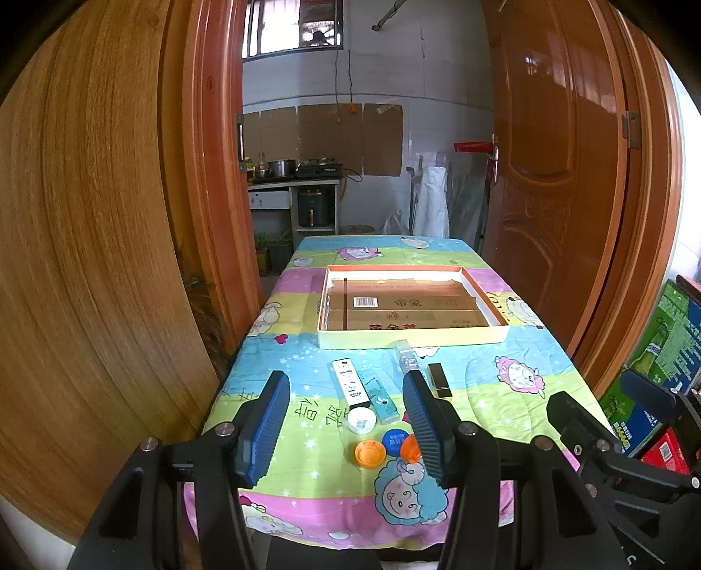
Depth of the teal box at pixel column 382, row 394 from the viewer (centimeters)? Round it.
30cm
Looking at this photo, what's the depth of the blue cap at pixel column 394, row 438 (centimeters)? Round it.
25cm
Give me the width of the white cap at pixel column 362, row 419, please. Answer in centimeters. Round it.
3cm
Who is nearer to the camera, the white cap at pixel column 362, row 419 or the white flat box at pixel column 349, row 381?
the white cap
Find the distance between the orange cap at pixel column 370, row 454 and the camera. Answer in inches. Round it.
9in
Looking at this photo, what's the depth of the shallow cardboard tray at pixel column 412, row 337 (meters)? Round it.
0.38m
